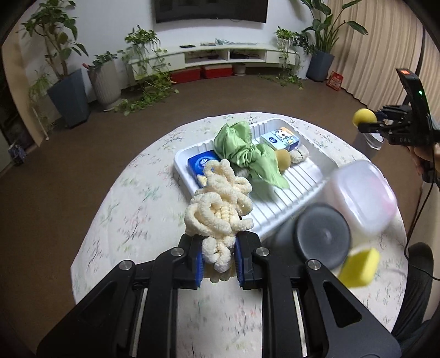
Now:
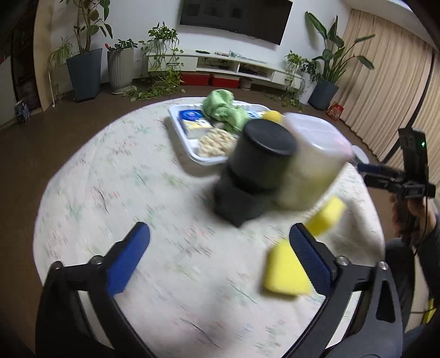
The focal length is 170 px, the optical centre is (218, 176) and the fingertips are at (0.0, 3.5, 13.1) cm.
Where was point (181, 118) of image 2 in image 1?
[193, 172]
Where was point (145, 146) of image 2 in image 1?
[161, 220]
